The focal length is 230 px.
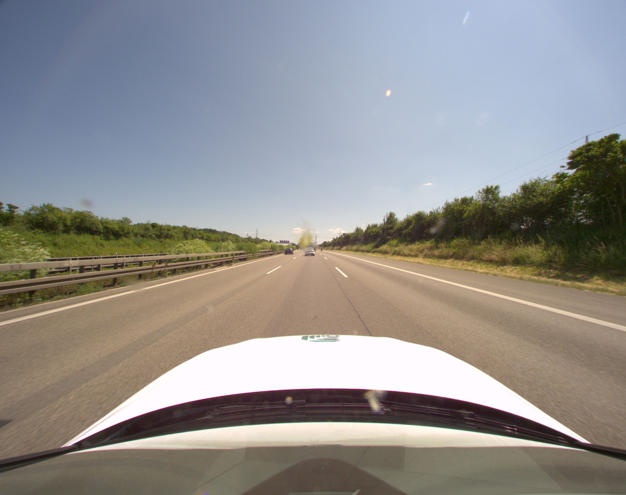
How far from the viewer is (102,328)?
15.1 feet

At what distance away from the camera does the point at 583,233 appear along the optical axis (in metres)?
13.0

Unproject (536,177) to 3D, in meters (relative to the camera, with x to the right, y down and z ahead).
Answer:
(16.37, -5.03, 17.49)

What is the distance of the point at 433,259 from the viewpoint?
77.4 feet

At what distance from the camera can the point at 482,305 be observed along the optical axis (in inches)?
233

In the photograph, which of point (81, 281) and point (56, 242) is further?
point (56, 242)

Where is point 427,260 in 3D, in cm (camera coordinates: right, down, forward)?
(1136, 143, 2408)

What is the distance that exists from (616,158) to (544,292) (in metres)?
10.7

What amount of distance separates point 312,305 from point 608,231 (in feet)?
52.2

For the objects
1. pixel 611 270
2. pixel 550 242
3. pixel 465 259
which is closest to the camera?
pixel 611 270

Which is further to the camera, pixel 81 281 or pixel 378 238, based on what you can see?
pixel 378 238

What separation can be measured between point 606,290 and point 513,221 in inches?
585

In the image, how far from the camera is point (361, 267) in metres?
16.9

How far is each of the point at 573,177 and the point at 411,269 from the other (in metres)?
9.70

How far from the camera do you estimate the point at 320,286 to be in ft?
29.4

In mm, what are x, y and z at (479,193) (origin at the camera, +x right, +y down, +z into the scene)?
(15354, -4952, 22239)

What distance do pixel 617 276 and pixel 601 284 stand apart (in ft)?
3.17

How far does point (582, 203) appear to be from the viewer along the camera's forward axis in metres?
14.0

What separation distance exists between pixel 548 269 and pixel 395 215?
140 ft

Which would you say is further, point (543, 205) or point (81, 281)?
point (543, 205)

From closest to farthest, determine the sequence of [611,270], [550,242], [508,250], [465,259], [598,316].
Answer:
[598,316] → [611,270] → [550,242] → [508,250] → [465,259]

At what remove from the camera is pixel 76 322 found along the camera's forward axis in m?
5.02

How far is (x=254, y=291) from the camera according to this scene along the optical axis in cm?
834
